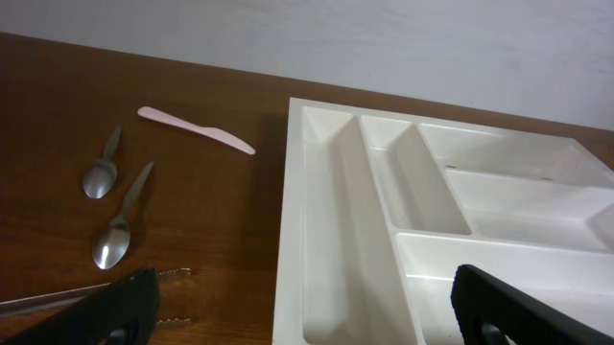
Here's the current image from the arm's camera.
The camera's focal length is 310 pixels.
[request] Would a move to the left bring the gripper in line with the spoon at pixel x=109, y=248? True or false?
[reply] True.
[request] How far does the hand need to go straight ahead to be even with the spoon at pixel x=109, y=248? [centimeters] A rough figure will do. Say it as you would aloud.
[reply] Thirteen centimetres.
